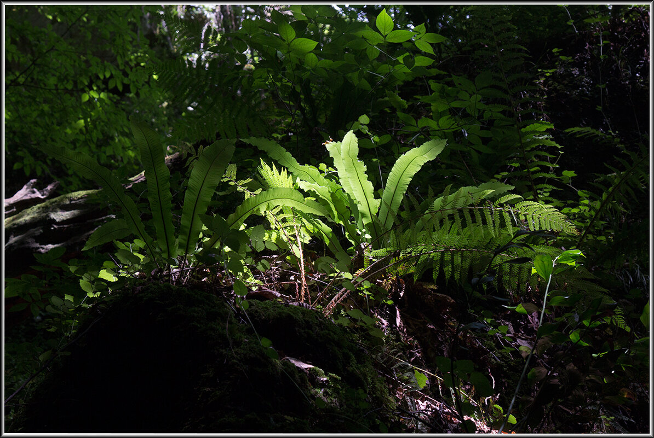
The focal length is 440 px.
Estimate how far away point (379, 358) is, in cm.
105.5
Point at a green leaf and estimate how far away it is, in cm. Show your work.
Pixel: (157, 185)
Endpoints: (144, 124), (171, 257)
Span in pixels = √((171 - 144)² + (257 - 124)²) = 136 px
Physical span ≈ 33.0 cm
Distance from the camera = focal length · physical span / span in pixels = 440 · 33.0 / 136 = 106.8 cm
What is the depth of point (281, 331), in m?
0.973
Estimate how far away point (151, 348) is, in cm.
87.3
